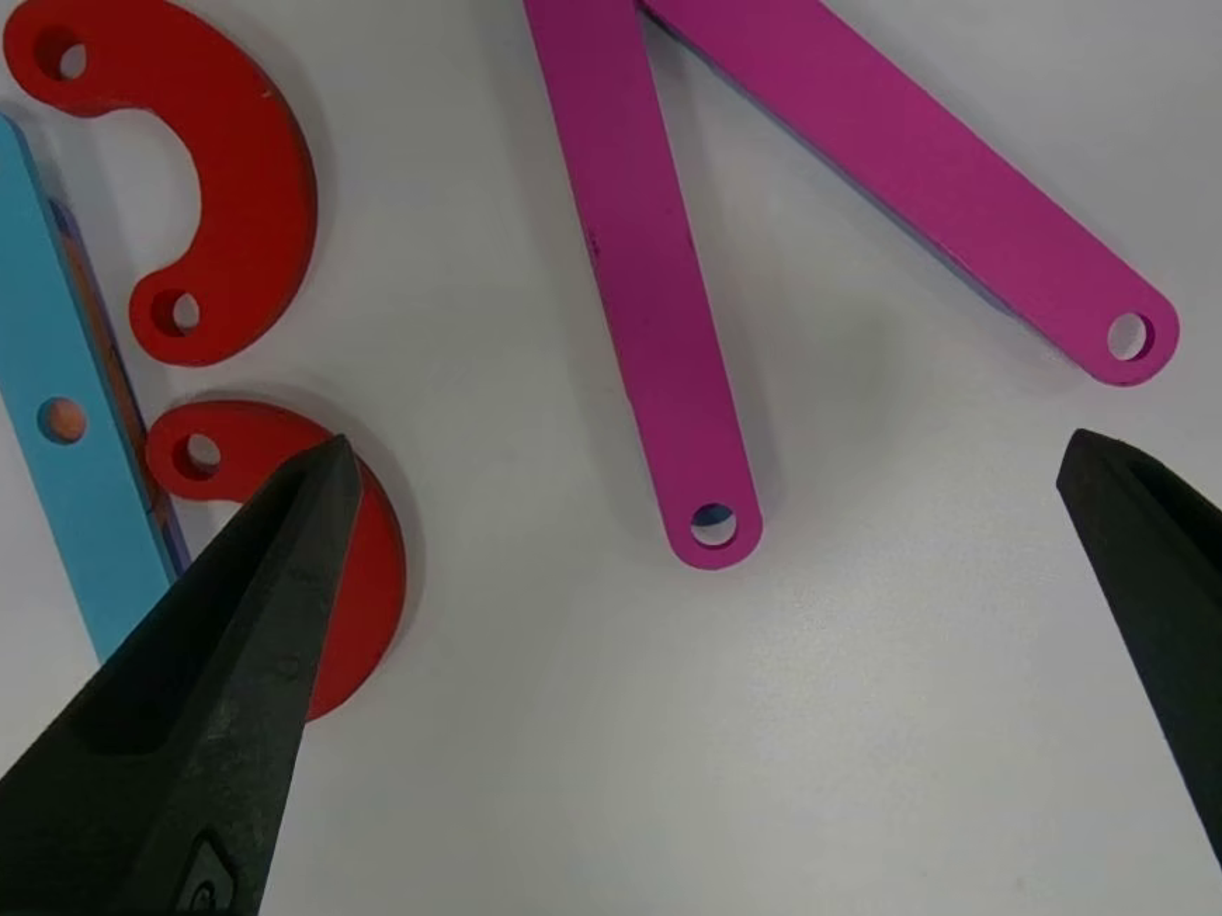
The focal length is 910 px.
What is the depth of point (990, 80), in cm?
18.0
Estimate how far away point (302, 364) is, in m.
0.189
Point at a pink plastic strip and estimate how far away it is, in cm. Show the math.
Location: (816, 75)
Edge pixels: (885, 205), (956, 120)
Size in the image = √((956 − 885)² + (205 − 120)²) = 111 px
True size ≈ 2.1 cm
Depth = focal length × true size ÷ size in the image = 910 × 2.1 ÷ 111 = 17.2 cm
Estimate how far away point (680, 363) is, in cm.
18.0
